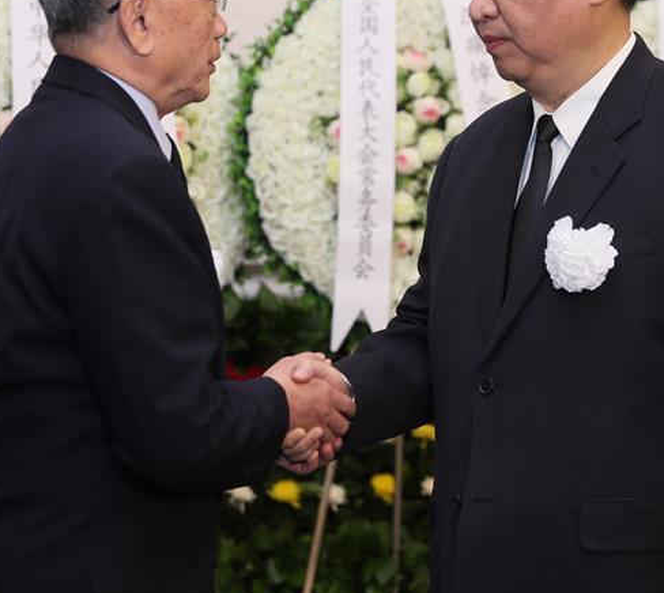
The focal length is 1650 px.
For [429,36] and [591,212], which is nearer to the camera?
[591,212]

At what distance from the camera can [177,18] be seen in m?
2.23

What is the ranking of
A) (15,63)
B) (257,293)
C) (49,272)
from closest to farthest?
1. (49,272)
2. (15,63)
3. (257,293)

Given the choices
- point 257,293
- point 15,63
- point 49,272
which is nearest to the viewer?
point 49,272

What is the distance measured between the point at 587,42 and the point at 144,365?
32.4 inches

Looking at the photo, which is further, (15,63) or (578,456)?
(15,63)

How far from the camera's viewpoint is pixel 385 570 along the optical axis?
4447mm

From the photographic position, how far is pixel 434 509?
241cm

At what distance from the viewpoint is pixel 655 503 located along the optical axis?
2151mm

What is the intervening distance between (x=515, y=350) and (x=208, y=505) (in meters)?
0.46

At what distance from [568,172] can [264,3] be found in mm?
2765

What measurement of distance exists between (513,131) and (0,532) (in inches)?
37.5

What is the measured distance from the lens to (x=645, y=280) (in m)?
2.15

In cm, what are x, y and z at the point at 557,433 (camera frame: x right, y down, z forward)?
(30, 18, 219)

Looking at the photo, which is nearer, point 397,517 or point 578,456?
point 578,456

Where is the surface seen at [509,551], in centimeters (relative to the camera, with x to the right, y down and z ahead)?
(24, 34, 221)

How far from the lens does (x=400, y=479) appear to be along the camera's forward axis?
429 cm

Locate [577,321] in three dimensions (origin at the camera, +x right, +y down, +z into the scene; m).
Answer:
(0.33, 0.03, 2.19)

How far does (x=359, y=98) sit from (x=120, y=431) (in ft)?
6.51

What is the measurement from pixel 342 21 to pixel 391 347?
147cm

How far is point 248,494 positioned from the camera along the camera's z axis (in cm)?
437

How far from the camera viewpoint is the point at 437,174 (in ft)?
8.66

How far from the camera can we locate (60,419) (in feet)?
6.78
